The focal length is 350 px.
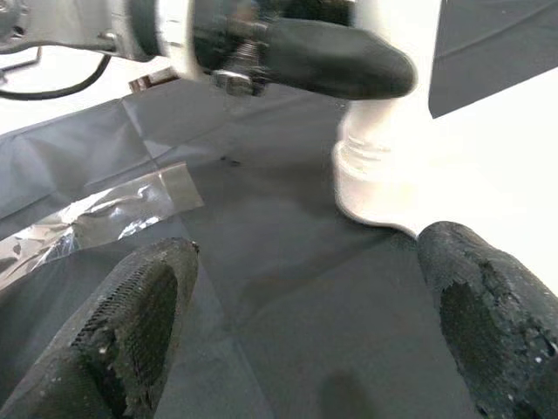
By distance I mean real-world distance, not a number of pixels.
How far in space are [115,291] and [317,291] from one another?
15.5 centimetres

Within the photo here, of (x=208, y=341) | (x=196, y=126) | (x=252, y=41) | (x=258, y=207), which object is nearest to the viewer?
(x=252, y=41)

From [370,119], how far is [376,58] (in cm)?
6.8

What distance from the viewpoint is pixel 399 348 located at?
17.8 centimetres

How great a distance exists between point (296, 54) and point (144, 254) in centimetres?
9.2

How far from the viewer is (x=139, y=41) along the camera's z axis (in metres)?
0.170

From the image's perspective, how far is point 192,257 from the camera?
9.7 cm

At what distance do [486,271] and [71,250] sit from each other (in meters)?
0.265

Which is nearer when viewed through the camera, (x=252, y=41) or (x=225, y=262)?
(x=252, y=41)

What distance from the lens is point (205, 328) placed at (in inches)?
7.88

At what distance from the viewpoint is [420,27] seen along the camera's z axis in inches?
6.00

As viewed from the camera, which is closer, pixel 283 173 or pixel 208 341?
pixel 208 341

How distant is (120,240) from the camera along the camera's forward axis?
0.255m

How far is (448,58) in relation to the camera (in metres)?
0.420

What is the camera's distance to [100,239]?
0.849ft

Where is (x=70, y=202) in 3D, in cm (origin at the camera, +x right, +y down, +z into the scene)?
(-17.4, -0.2, 29.3)

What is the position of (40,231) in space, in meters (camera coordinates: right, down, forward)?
(-0.182, 0.021, 0.268)

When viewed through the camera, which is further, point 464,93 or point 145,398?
point 464,93

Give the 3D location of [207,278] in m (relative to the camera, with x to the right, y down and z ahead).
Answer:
(-0.045, 0.048, 0.226)

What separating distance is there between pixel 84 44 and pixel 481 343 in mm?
214

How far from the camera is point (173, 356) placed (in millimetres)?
78

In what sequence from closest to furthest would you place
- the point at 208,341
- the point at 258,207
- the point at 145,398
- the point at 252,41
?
the point at 145,398
the point at 252,41
the point at 208,341
the point at 258,207

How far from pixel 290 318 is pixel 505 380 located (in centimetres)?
14.4
